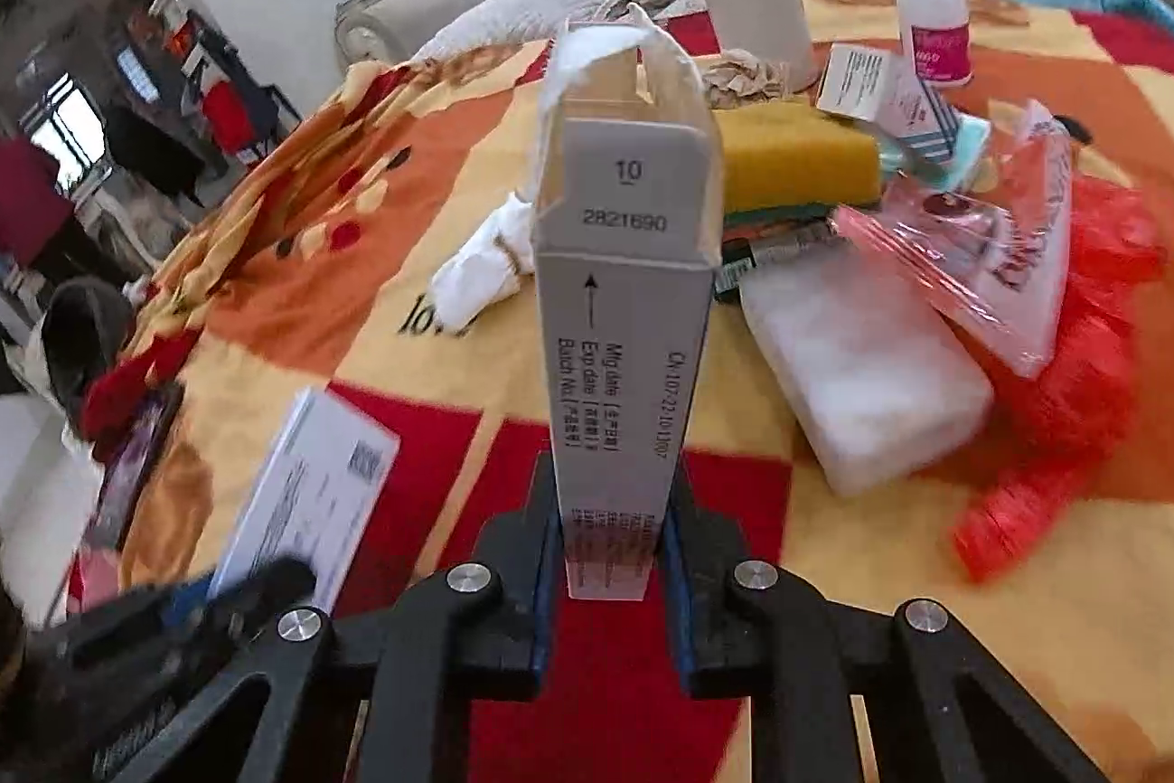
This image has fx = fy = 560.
<question>Would shoving the sponge near 785,154 leftward bring it closer to the middle of the picture?</question>
<answer>Yes.</answer>
<question>Someone directly behind the camera, looking where it looks, wants to face the white box near 324,472. Should they turn right or left?</question>
<answer>Left.</answer>
